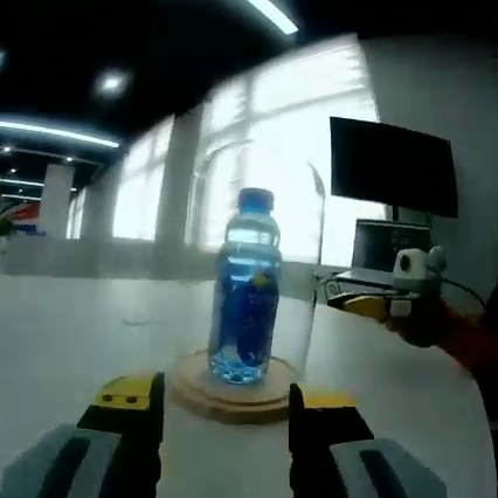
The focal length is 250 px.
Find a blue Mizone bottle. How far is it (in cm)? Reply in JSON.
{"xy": [249, 260], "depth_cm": 23.6}
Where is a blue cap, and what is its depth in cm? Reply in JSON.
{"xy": [254, 199], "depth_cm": 24.8}
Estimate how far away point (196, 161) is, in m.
2.135
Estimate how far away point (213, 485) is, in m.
0.120
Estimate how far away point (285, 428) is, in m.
0.194
